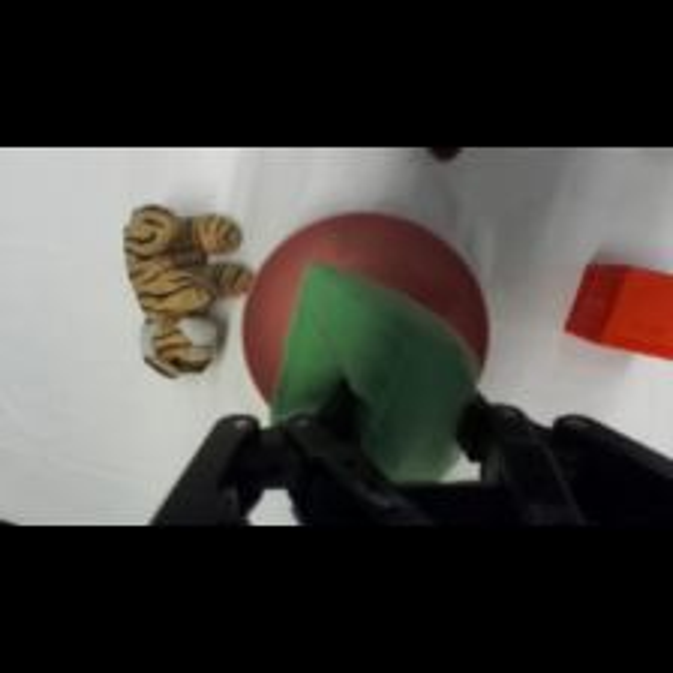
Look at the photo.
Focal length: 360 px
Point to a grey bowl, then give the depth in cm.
Not found

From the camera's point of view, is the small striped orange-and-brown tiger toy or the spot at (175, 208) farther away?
spot at (175, 208)

